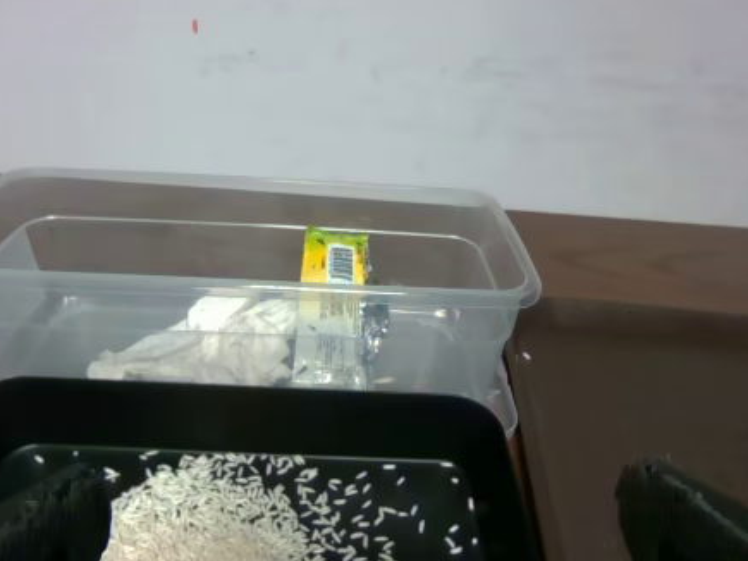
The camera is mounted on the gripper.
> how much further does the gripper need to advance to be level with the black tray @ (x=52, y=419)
16.8 cm
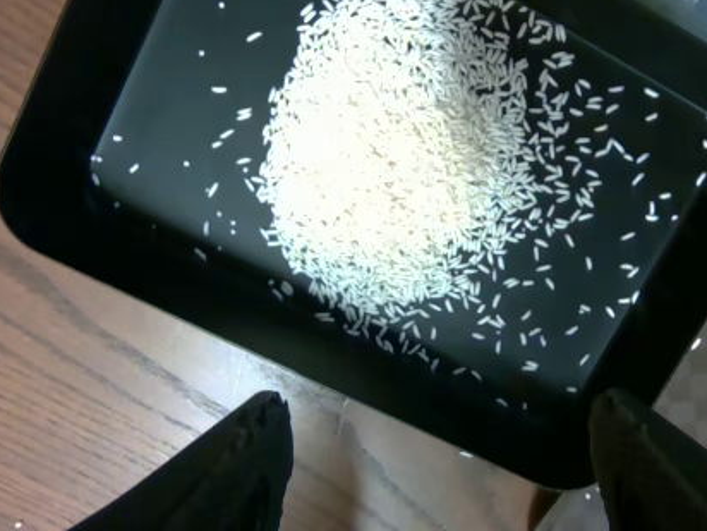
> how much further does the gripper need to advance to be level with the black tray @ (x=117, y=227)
15.0 cm
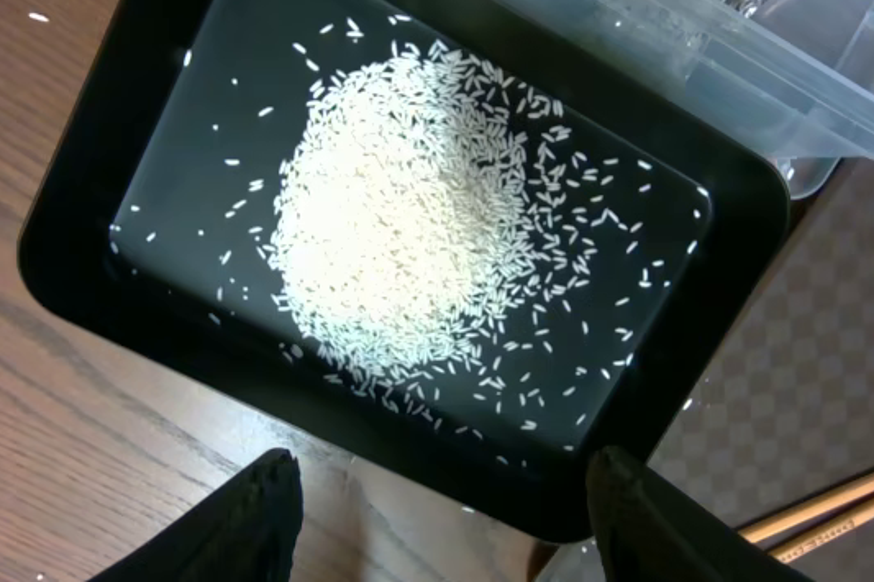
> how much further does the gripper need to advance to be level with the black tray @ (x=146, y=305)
14.7 cm
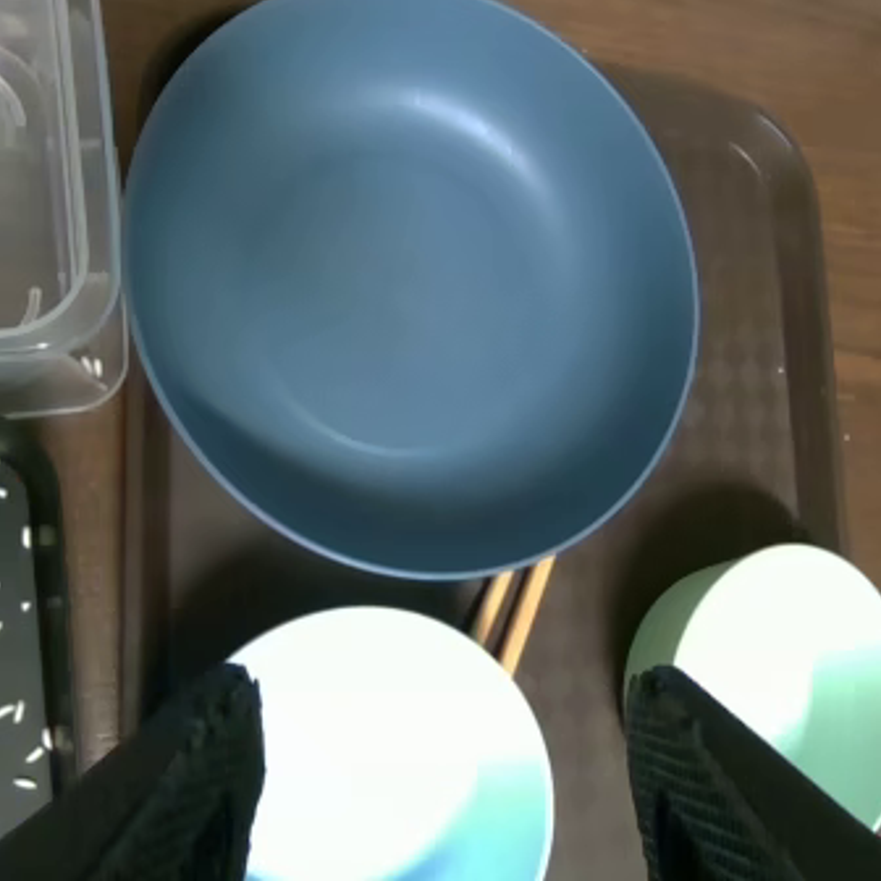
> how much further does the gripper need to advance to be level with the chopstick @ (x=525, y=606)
18.8 cm
